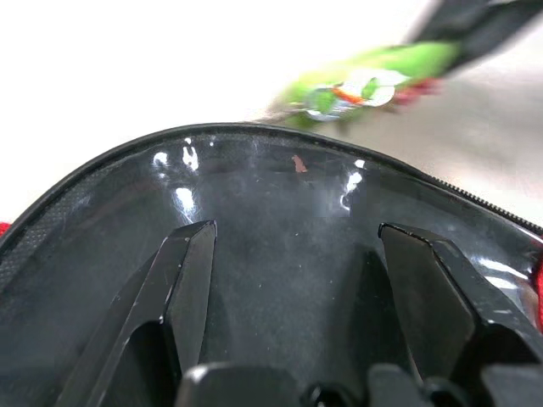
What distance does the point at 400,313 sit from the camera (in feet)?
0.29

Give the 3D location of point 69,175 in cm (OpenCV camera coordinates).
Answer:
(-6.4, -1.0, 10.6)

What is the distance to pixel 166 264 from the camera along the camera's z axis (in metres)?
0.07

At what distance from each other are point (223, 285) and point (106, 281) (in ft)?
0.11

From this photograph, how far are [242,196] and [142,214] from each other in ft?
0.11

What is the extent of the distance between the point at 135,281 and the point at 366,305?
0.223ft

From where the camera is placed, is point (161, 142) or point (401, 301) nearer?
point (401, 301)

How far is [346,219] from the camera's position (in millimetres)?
120

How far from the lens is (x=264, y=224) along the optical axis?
0.380 ft

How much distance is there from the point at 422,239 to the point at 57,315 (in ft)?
0.31

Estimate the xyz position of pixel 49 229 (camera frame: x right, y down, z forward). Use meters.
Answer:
(-0.065, 0.007, 0.097)

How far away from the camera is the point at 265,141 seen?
0.13 m

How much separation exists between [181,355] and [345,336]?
0.05m

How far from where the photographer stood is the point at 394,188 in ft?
0.44

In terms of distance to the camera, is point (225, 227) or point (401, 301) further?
point (225, 227)

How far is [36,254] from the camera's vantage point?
3.63 inches

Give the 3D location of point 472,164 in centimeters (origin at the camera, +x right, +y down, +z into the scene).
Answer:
(9.3, -1.9, 15.4)

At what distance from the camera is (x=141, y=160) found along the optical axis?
11.9cm

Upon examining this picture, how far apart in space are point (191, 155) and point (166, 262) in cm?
6.3

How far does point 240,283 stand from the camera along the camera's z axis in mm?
102
